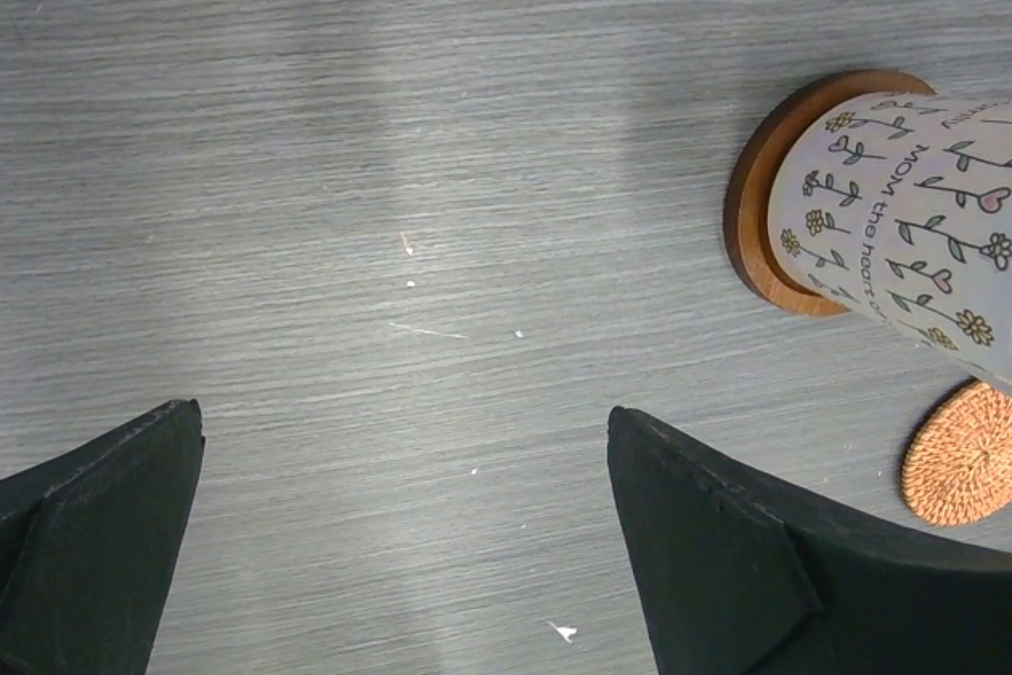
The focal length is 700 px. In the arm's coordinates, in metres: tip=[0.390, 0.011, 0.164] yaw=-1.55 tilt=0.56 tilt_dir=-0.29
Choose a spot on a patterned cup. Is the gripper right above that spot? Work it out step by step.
Patterned cup: pixel (932, 229)
Going straight down, the gripper lands at: (341, 256)
Gap right in the picture ≈ 0.181 m
Gap up in the picture ≈ 0.023 m
Picture right, in the arm's axes = (cos(yaw), sin(yaw)) = (cos(-1.55), sin(-1.55)) = (0.021, -1.000)
Picture up, in the arm's axes = (-sin(yaw), cos(yaw)) = (1.000, 0.021)
Move = gap right * picture right + gap up * picture up = 0.181 * (0.021, -1.000) + 0.023 * (1.000, 0.021) = (0.027, -0.181) m
New position = tip + move = (0.390, 0.011) + (0.027, -0.181) = (0.417, -0.170) m
Distance to move = sqrt(0.027^2 + (-0.181)^2) = 0.183 m
Lined up (within 0.02 m)? 0.183 >= 0.02, so no
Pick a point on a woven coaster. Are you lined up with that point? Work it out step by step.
Woven coaster: pixel (983, 445)
Going straight down, the gripper lands at: (341, 256)
Gap right in the picture ≈ 0.355 m
Gap up in the picture ≈ -0.124 m
Picture right, in the arm's axes = (cos(yaw), sin(yaw)) = (cos(-1.55), sin(-1.55)) = (0.021, -1.000)
Picture up, in the arm's axes = (-sin(yaw), cos(yaw)) = (1.000, 0.021)
Move = gap right * picture right + gap up * picture up = 0.355 * (0.021, -1.000) + (-0.124) * (1.000, 0.021) = (-0.117, -0.358) m
New position = tip + move = (0.390, 0.011) + (-0.117, -0.358) = (0.273, -0.347) m
Distance to move = sqrt((-0.117)^2 + (-0.358)^2) = 0.377 m
Lined up (within 0.02 m)? 0.377 >= 0.02, so no
